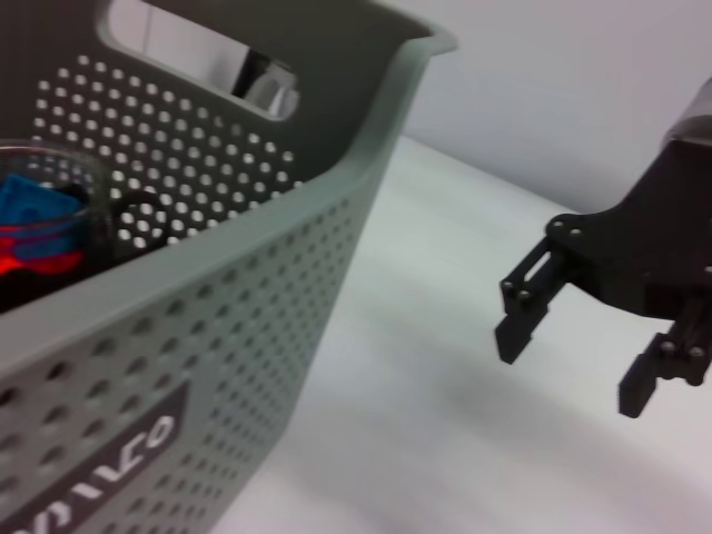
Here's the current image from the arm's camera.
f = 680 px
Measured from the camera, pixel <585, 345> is 49.0 centimeters away.
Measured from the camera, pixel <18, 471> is 12.2 centimeters away.
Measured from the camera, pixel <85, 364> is 12.5 centimeters away.
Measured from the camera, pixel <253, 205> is 32.9 centimeters away.
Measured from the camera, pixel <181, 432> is 18.1 centimeters away.
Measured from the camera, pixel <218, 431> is 21.0 centimeters away.
